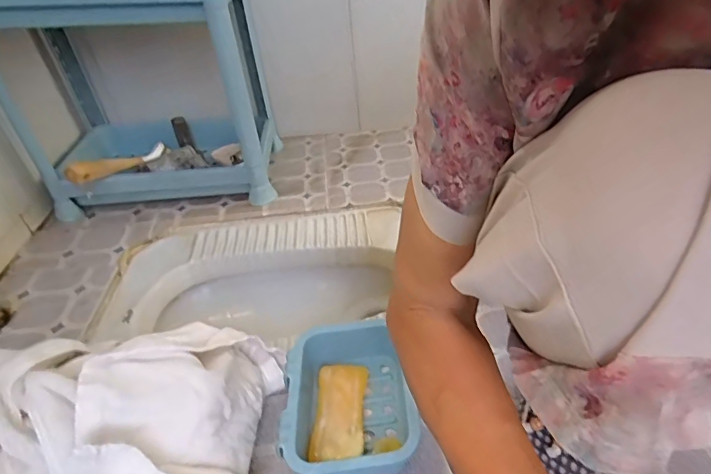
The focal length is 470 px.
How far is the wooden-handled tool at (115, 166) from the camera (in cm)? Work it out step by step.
Edge pixels: (64, 175), (167, 151)
Actual span parallel to the image plane ≈ 18.3 cm
Span in pixels = √((167 − 64)² + (175 − 151)²) = 106 px
Depth = focal length × actual span / span in pixels = 470 × 18.3 / 106 = 81.1 cm
